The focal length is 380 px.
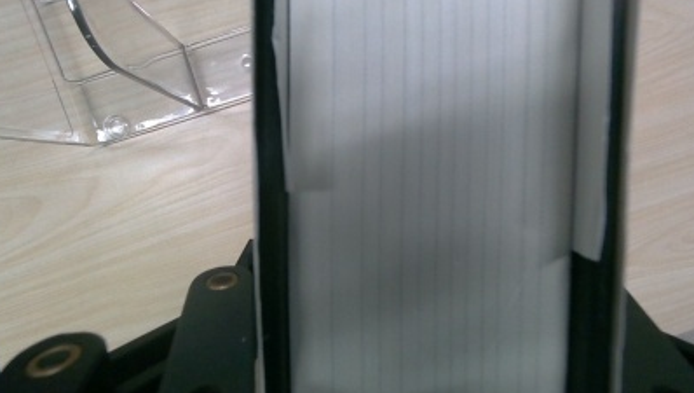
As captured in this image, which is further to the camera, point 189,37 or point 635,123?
point 635,123

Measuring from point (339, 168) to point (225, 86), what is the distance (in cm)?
23.0

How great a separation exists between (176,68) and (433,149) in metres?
0.251

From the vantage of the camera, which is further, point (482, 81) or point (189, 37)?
point (189, 37)

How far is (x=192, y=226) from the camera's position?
0.885ft

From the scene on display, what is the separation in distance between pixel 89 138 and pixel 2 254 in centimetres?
10.1

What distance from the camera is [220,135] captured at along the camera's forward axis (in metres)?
0.265

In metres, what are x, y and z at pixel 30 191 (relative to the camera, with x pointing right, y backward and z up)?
(-0.219, -0.259, 0.004)

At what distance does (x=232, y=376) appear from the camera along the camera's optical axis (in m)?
0.054

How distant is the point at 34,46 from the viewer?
0.251 meters

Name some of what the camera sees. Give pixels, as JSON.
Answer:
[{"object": "clear stand", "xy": [126, 72]}]

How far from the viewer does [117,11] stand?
253 millimetres

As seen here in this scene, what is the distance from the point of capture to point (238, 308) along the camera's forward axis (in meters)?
0.070

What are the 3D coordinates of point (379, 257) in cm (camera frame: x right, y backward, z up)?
(0.5, -6.2, -1.0)

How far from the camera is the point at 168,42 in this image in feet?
0.842

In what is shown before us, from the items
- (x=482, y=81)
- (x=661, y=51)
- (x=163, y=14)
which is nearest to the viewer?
(x=482, y=81)

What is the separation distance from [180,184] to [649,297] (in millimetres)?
371

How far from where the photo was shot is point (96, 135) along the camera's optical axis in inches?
10.18
